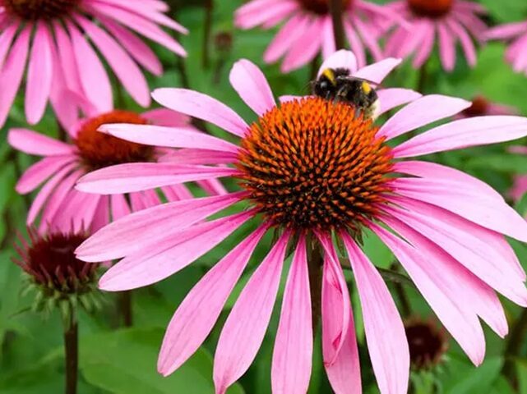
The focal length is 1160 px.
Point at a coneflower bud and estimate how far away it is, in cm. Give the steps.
Position in the image: (57, 272)
Edge pixels: (28, 229), (87, 310)
Size in the image = sqrt((87 - 28)**2 + (310 - 229)**2) = 100 px
Physical size ~ 2.6 cm
Depth = focal length * physical size / size in the image = 1160 * 2.6 / 100 = 30.2 cm
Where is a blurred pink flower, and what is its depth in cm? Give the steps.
Position in the image: (88, 160)
Edge pixels: (17, 188), (195, 132)
Size in the image = sqrt((195 - 17)**2 + (188 - 132)**2) = 187 px
Physical size ~ 5.4 cm
Depth = focal length * physical size / size in the image = 1160 * 5.4 / 187 = 33.5 cm
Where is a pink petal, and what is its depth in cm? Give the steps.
Position in the image: (149, 227)
Edge pixels: (76, 254), (239, 193)
Size in the image = sqrt((239 - 76)**2 + (254 - 193)**2) = 174 px
Physical size ~ 3.9 cm
Depth = focal length * physical size / size in the image = 1160 * 3.9 / 174 = 26.0 cm
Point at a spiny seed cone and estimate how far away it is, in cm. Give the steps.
Position in the image: (315, 166)
Edge pixels: (241, 151), (387, 179)
Size in the image = sqrt((387 - 241)**2 + (179 - 151)**2) = 149 px
Physical size ~ 3.7 cm
Depth = focal length * physical size / size in the image = 1160 * 3.7 / 149 = 28.8 cm
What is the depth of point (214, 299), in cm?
26.0
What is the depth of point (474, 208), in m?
0.270
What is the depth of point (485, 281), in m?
0.259
